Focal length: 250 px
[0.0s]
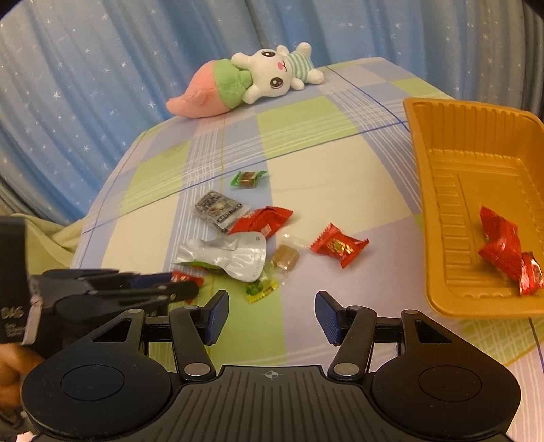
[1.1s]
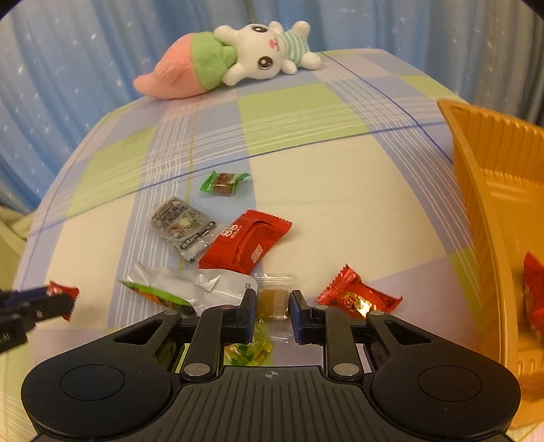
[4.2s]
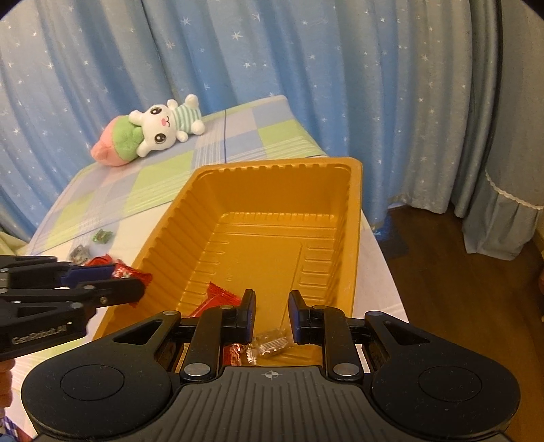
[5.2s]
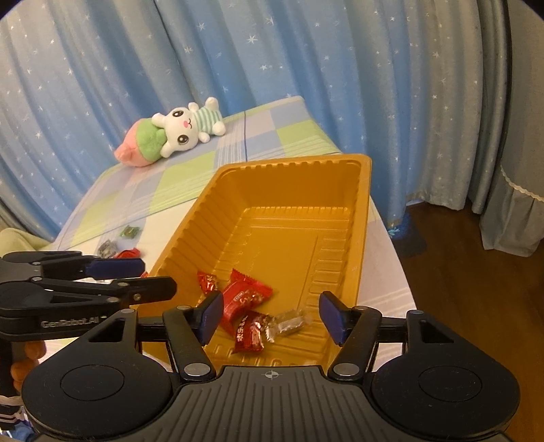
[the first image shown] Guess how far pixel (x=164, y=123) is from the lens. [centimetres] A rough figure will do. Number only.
69
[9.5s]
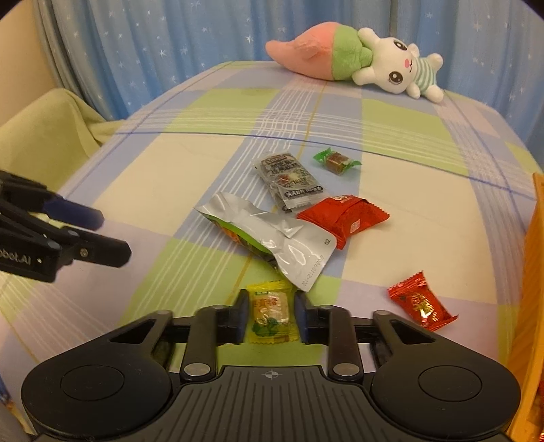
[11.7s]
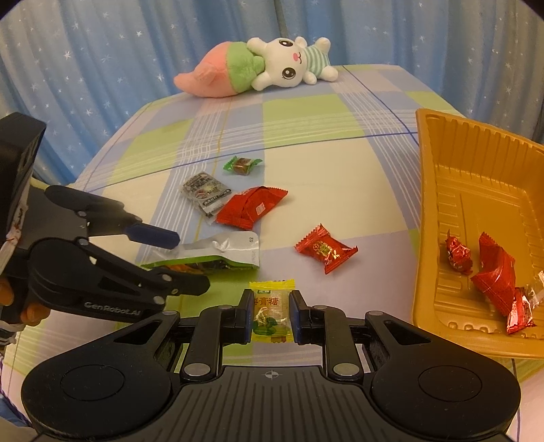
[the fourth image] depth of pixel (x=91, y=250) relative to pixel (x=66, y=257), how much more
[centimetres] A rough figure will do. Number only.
30
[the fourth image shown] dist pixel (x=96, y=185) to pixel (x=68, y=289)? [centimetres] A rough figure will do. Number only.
84
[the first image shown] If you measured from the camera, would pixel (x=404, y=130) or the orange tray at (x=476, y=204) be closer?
orange tray at (x=476, y=204)
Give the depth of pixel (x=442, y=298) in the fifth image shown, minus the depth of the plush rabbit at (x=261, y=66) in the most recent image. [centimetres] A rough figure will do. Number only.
-30
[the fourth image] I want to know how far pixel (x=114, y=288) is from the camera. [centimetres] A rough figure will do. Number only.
14
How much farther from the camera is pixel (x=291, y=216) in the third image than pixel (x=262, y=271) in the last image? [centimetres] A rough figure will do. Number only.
9
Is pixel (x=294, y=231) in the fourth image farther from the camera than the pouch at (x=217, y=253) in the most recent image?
Yes
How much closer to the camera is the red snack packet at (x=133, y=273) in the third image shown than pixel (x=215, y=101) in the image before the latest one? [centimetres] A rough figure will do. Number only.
23
